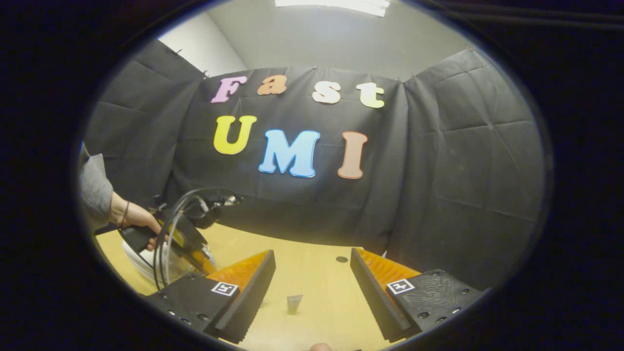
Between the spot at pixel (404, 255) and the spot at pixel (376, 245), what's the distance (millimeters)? 234 millimeters
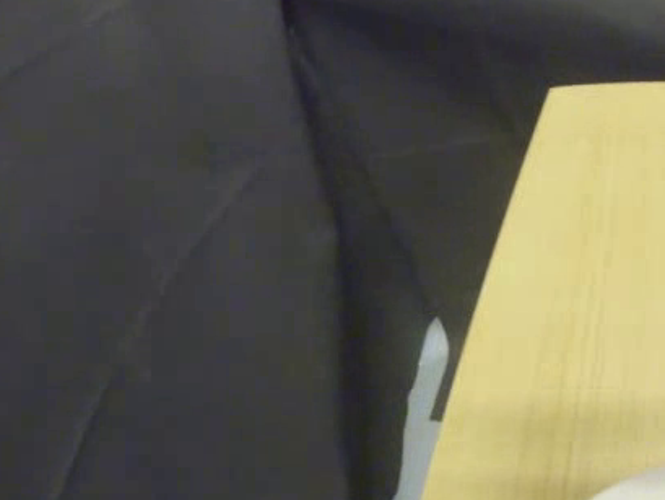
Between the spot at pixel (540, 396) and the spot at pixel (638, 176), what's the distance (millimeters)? 240 millimeters
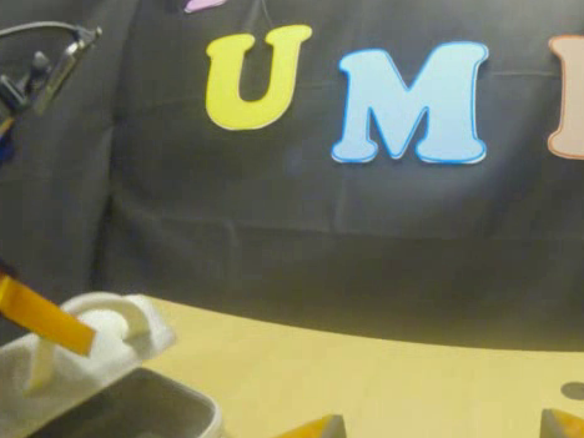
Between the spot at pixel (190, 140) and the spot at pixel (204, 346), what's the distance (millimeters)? 643 millimeters
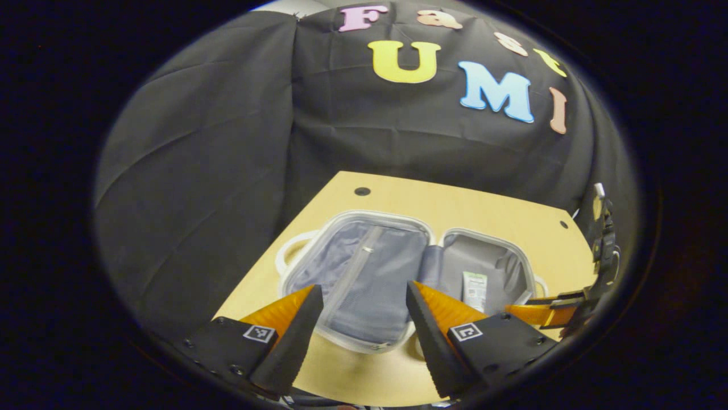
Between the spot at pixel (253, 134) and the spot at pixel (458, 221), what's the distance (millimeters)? 1023 millimeters
